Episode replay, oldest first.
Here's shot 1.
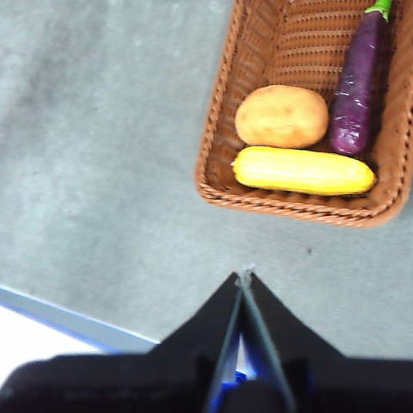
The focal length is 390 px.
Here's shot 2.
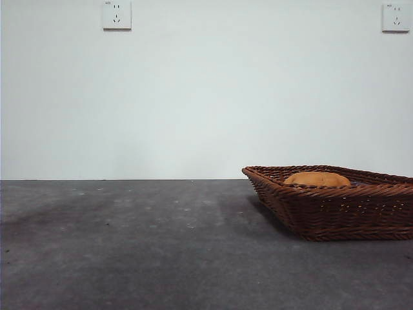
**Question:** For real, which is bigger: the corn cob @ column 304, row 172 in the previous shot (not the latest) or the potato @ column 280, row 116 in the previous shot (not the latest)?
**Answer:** corn cob

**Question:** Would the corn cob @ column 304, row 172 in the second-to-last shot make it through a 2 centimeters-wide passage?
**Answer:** No

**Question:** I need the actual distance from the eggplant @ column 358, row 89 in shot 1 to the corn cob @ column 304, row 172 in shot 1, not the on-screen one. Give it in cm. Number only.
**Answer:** 8.8

